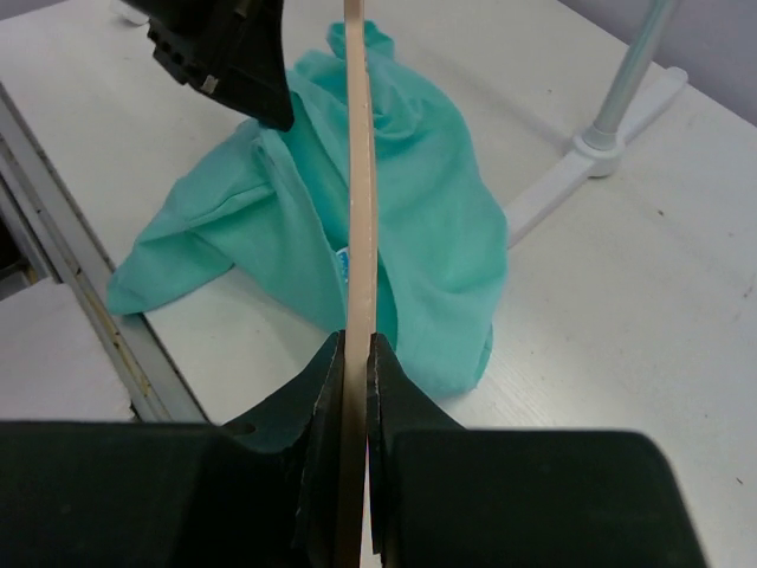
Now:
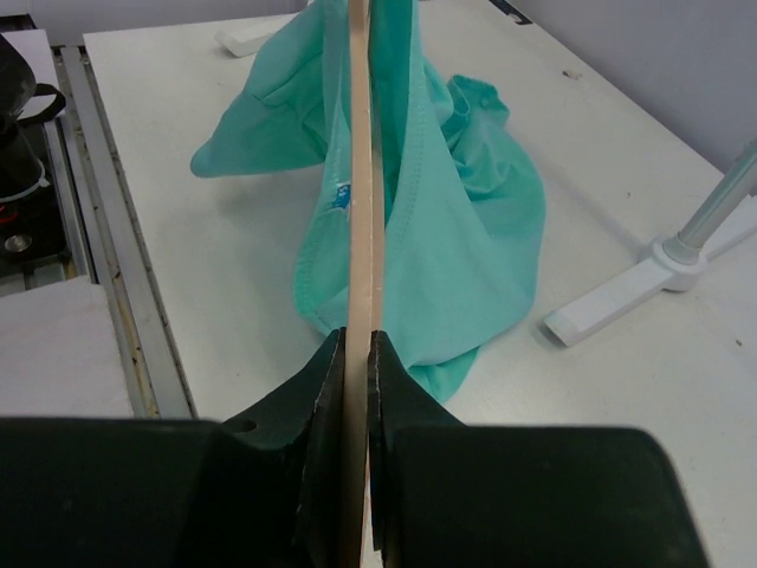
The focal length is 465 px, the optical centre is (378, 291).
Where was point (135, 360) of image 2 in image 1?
[116, 344]
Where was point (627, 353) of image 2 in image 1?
[562, 242]
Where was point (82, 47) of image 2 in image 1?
out of view
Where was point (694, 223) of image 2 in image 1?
[606, 109]
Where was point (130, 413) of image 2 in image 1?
[125, 395]
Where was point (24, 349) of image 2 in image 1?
[10, 356]
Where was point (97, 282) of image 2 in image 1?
[61, 281]
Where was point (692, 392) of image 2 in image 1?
[623, 265]
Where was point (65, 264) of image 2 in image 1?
[25, 271]
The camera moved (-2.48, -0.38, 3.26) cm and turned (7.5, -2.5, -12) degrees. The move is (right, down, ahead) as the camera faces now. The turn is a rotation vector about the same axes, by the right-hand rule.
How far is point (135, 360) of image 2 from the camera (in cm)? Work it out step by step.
In image 1: (116, 344)
Lens distortion: small
Corrected for the turn = (116, 344) rotated by (-7.5, 2.5, 12) degrees = (127, 351)
Parallax in y = 351 - 360 = -9 px, too small to triangulate
Depth by eye ≈ 36.1 cm
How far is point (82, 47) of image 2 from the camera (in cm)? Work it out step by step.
In image 1: out of view, so can't triangulate
Depth by eye ≈ 60.9 cm
